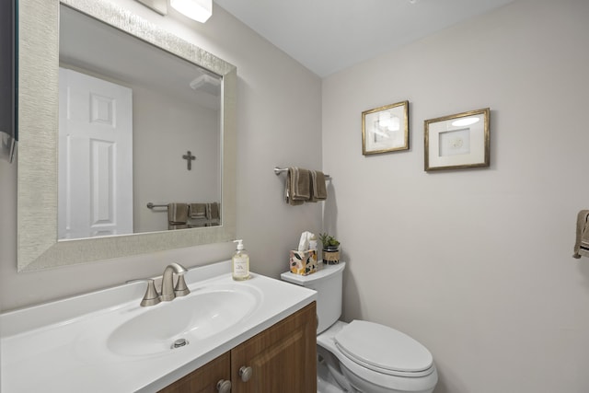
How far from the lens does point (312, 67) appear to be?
1.82m

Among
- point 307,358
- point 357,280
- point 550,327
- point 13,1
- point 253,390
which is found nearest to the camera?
point 13,1

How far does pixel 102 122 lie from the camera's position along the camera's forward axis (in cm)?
89

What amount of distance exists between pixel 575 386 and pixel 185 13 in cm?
235

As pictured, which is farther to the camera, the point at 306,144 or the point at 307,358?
the point at 306,144

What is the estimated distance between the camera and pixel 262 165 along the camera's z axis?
1.46m

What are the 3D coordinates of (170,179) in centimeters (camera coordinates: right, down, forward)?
(-54, -7, 108)

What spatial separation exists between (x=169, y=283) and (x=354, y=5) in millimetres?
1531

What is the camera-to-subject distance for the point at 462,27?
54.7 inches

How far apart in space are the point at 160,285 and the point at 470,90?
1.79m

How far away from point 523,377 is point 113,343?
5.85 ft

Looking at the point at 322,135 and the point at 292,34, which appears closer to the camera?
the point at 292,34

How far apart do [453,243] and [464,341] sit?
54cm

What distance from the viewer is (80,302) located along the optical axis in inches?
31.3

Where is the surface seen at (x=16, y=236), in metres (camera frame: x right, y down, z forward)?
(-0.80, 0.12, 0.72)

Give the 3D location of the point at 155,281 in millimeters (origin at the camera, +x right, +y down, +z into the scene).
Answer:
(-528, 321, 945)

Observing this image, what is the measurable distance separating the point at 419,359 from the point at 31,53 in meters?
1.87

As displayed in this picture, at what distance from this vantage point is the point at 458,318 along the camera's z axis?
1402 mm

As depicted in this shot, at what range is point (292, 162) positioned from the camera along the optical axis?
1662 mm

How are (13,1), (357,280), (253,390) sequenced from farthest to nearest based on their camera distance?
1. (357,280)
2. (253,390)
3. (13,1)

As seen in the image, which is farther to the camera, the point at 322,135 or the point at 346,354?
the point at 322,135

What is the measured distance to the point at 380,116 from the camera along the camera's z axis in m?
1.67

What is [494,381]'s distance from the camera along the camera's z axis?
1.30 meters
